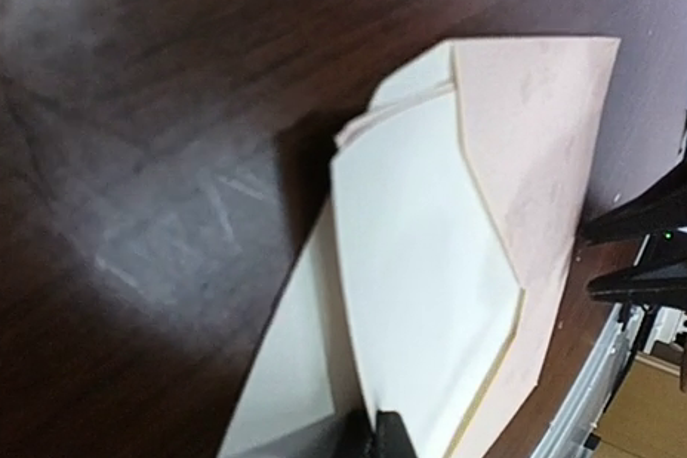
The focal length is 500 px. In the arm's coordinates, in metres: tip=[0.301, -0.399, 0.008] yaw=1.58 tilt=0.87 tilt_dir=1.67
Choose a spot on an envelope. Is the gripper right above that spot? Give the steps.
Envelope: pixel (418, 310)
Where the gripper would land: (363, 424)
Error right in the image ≈ 0.014 m
Error up in the image ≈ 0.023 m
Image right, in the arm's axes = (cos(yaw), sin(yaw)) = (cos(1.58), sin(1.58)) = (-0.009, 1.000)
Image up, in the arm's axes = (-sin(yaw), cos(yaw)) = (-1.000, -0.009)
Move = error right * image right + error up * image up = 0.014 * (-0.009, 1.000) + 0.023 * (-1.000, -0.009) = (-0.023, 0.014) m
New position = tip + move = (0.301, -0.399) + (-0.023, 0.014) = (0.278, -0.385) m
Distance to move = sqrt((-0.023)^2 + 0.014^2) = 0.027 m
Lined up (within 0.02 m)? 0.027 >= 0.02, so no
